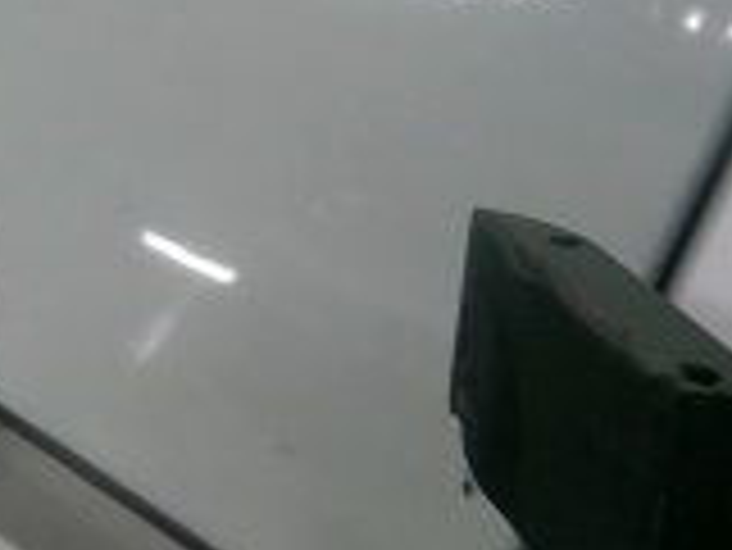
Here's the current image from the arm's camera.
distance from camera to the spot at pixel (147, 75): 17.7 cm.
real distance the spot at pixel (225, 115) to the spot at pixel (147, 75): 1.8 cm.
camera depth of the spot at pixel (29, 325): 17.8 cm.
the spot at pixel (497, 447) observed depth: 9.9 cm.
line length the spot at pixel (29, 325) to the spot at pixel (497, 447): 10.9 cm.
the spot at pixel (343, 511) range from camera: 16.1 cm.
